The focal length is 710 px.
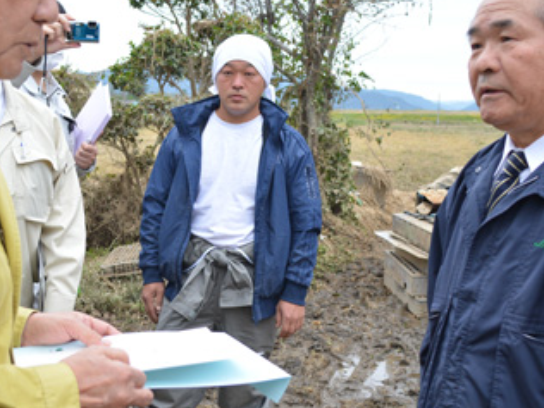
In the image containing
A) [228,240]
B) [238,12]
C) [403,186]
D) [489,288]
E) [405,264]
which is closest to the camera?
[489,288]

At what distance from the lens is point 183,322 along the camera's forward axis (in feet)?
11.4

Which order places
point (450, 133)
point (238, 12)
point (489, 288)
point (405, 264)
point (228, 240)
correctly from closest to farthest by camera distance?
1. point (489, 288)
2. point (228, 240)
3. point (405, 264)
4. point (238, 12)
5. point (450, 133)

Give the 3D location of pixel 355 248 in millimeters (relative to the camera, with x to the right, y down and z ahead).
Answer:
(1003, 541, 8744)

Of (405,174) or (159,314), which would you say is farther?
(405,174)

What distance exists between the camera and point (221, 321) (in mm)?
3599

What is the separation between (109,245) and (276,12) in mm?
3574

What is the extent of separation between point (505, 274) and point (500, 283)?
0.03 m

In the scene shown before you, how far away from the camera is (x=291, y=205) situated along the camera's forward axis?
142 inches

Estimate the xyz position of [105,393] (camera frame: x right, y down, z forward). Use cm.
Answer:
(-30, 34, 126)

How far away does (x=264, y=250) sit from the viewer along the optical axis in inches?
137

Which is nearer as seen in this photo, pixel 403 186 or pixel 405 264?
pixel 405 264

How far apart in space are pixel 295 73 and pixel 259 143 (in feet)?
17.3

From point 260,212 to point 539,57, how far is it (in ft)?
6.00

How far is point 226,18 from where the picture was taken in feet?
27.7

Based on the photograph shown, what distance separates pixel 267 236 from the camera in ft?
11.5

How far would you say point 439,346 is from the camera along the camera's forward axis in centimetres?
202

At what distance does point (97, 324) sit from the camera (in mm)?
1840

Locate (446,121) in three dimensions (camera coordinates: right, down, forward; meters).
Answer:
(14.60, -6.95, 61.03)

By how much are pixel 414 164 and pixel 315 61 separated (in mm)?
12318

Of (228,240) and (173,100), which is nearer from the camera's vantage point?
(228,240)

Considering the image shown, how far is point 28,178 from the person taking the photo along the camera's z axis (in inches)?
110

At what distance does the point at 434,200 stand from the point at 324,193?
5.12 feet
